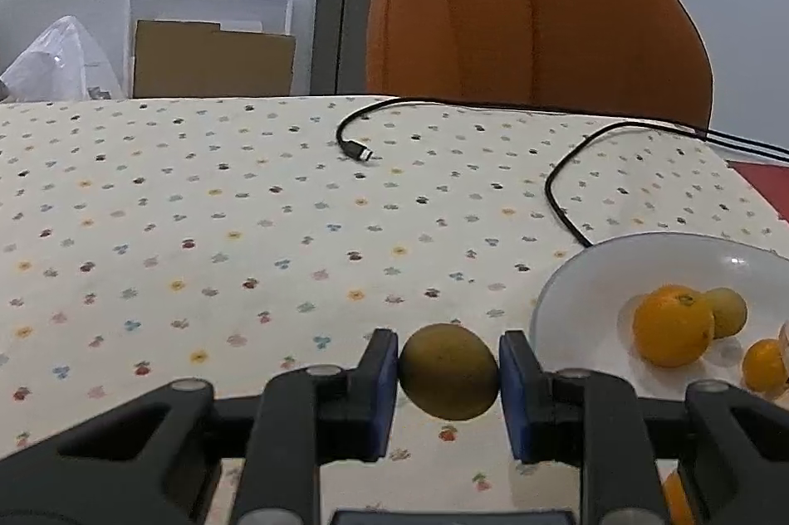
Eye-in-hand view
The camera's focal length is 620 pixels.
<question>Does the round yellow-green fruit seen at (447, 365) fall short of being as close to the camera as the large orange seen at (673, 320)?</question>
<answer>No.</answer>
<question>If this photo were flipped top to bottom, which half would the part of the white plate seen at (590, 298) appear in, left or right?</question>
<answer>Right.</answer>
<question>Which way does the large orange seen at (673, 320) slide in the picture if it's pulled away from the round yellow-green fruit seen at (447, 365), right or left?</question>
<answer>Right.</answer>
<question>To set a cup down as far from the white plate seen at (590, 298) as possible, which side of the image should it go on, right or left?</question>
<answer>Left.</answer>
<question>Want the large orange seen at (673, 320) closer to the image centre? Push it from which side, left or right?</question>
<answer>Right.</answer>
